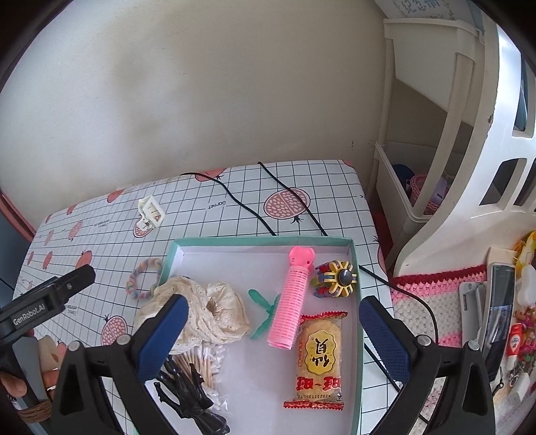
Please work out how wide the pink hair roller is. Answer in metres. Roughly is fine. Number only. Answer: 0.02
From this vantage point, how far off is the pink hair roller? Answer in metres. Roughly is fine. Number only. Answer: 0.16
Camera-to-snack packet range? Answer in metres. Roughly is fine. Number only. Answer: 0.17
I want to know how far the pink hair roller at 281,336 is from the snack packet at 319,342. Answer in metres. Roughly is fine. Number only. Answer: 0.04
